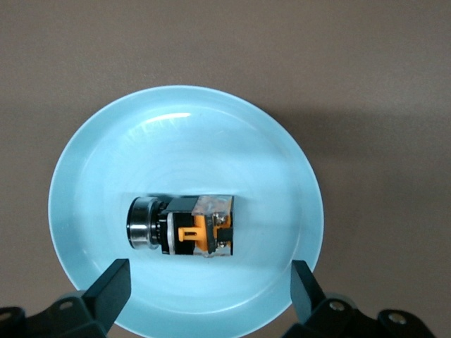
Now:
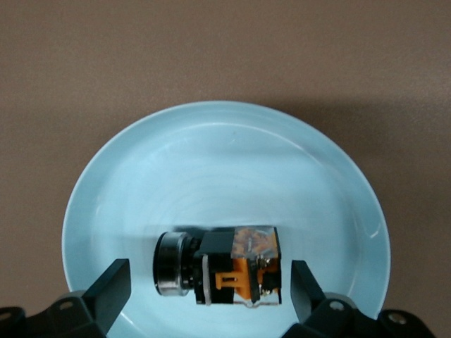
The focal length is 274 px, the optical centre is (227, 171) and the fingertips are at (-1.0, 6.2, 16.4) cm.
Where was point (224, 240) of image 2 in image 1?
[188, 203]
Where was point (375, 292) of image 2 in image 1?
[313, 249]
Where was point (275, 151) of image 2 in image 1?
[236, 131]
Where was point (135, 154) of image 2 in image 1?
[115, 129]
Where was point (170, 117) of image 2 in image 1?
[146, 98]
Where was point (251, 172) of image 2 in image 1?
[215, 149]
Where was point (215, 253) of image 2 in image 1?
[179, 211]
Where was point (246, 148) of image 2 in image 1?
[211, 128]
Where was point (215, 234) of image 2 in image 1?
[181, 199]
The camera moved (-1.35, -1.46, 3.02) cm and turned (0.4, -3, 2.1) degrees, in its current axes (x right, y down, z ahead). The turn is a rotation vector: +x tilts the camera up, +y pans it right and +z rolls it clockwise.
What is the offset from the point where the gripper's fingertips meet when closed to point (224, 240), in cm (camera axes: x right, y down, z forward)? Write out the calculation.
Match in image 1: (188, 203)
Lens distortion: small
Without the rotation = (188, 203) rotated by (-0.4, 3, -2.1) degrees = (204, 206)
Parallax in y = 206 − 240 = -34 px
Pixels from centre = 206 − 171 = 35 px
Depth = (focal length × move down − pixels from centre × move ahead) / parallax = (274 × (-1.46) − 35 × 3.02) / (-34) = (-400.04 − 105.7) / (-34) = -505.74 / (-34) = 14.9 cm
Right of the camera = (x − centre x) × depth / focal length = (224 − 227) × 14.9 / 274 = -0.2 cm
Down from the camera = (y − centre y) × depth / focal length = (240 − 171) × 14.9 / 274 = 3.8 cm
Offset = (right, down, depth) − fingertips = (-0.2, 3.8, 14.9) − (-1.0, 6.2, 16.4) = (0.8, -2.4, -1.5) cm
Between the fingers? no
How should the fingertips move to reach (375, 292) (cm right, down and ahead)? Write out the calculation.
Match in image 1: (313, 249)
Lens distortion: small
Without the rotation = (313, 249) rotated by (-0.4, 3, -2.1) degrees = (332, 249)
Parallax in x = 332 − 375 = -43 px
Pixels from centre = 332 − 227 = 105 px
Depth = (focal length × move right − pixels from centre × move ahead) / parallax = (274 × (-1.35) − 105 × 3.02) / (-43) = (-369.9 − 317.1) / (-43) = -687 / (-43) = 16.0 cm
Right of the camera ≈ 8.8 cm
Down from the camera ≈ 7.1 cm
Offset = (right, down, depth) − fingertips = (8.8, 7.1, 16.0) − (-1.0, 6.2, 16.4) = (9.8, 0.9, -0.4) cm
Between the fingers? no
